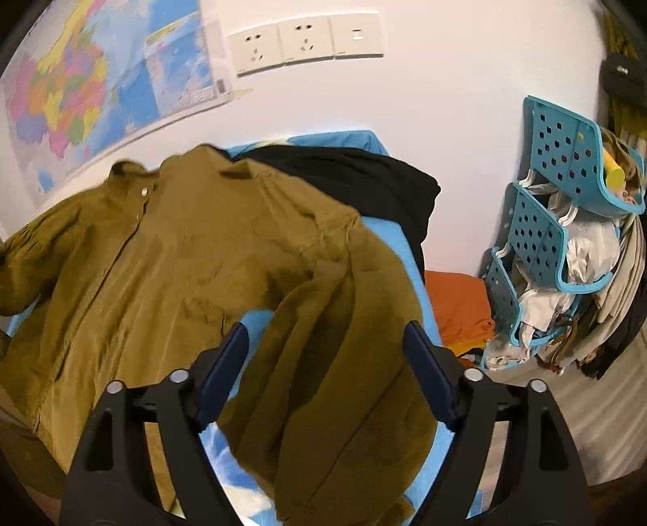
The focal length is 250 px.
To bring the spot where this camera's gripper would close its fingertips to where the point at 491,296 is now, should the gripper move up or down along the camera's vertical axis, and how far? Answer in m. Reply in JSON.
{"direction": "down", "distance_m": 0.072}

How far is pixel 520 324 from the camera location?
0.524m

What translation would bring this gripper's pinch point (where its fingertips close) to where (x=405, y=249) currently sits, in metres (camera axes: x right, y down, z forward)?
(0.083, -0.050, 0.120)

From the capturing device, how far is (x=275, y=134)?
0.416m

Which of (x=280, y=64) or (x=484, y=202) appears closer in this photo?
(x=280, y=64)

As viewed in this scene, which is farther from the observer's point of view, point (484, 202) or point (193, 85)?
point (484, 202)

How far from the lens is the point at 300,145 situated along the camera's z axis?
41.4cm

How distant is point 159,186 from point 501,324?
0.927 m

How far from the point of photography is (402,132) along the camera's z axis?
419 mm

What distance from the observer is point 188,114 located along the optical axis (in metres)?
0.370

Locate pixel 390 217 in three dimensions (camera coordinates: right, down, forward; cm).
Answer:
(7.8, -5.3, 28.5)

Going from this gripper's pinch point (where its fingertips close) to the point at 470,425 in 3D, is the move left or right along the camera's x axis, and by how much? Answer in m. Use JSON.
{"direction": "right", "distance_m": 0.040}

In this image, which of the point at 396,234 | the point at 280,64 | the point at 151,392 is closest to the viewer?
the point at 151,392

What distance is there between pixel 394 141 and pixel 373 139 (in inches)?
1.94

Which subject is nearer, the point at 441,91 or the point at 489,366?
the point at 441,91

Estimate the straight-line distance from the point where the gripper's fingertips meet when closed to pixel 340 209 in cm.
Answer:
13.2

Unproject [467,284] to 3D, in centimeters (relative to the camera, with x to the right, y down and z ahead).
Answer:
(45.1, 6.9, 69.2)

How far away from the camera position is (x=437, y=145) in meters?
0.432

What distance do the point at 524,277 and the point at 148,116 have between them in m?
0.982

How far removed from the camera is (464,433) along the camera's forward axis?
0.156 feet

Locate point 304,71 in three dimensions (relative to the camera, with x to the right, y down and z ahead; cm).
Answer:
(-3.5, -33.4, 34.0)

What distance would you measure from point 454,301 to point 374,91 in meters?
0.599

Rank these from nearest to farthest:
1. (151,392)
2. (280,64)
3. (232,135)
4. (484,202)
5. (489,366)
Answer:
(151,392) < (280,64) < (232,135) < (484,202) < (489,366)

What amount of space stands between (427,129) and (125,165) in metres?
0.601

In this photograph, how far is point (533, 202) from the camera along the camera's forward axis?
408mm

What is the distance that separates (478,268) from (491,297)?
108mm

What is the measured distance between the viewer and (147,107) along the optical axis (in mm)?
340
